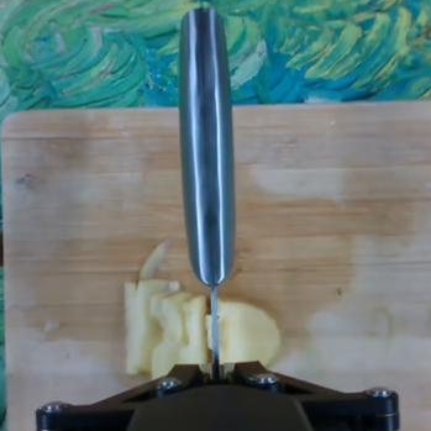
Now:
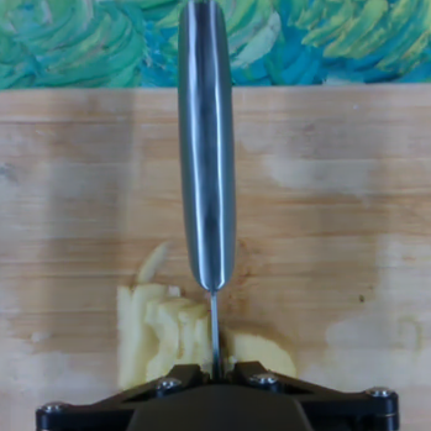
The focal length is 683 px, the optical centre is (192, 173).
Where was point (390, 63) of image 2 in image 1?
[365, 83]
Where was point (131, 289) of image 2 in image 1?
[136, 284]
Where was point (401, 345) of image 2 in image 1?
[376, 333]
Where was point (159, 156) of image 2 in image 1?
[160, 166]
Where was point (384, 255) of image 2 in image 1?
[360, 252]
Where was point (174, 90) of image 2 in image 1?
[174, 107]
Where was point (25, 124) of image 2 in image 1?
[41, 139]
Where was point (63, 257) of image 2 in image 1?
[74, 256]
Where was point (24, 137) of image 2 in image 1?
[40, 151]
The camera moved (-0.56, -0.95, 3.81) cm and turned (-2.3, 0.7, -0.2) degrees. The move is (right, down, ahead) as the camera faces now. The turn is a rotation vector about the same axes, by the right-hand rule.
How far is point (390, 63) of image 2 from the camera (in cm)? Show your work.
Match in image 1: (365, 83)
Lens distortion: too large to triangulate
Depth by eye ~ 30.9 cm
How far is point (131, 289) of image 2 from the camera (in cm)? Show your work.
Match in image 1: (136, 284)
Lens distortion: small
Without the rotation = (136, 284) rotated by (2.3, -0.7, 0.2) degrees = (128, 256)
Parallax in y = 256 - 289 = -33 px
Pixels from centre = 256 - 173 = 83 px
Depth = (focal length * move down - pixels from centre * move ahead) / parallax = (683 * (-0.95) - 83 * 3.81) / (-33) = (-648.85 - 316.23) / (-33) = -965.08 / (-33) = 29.2 cm
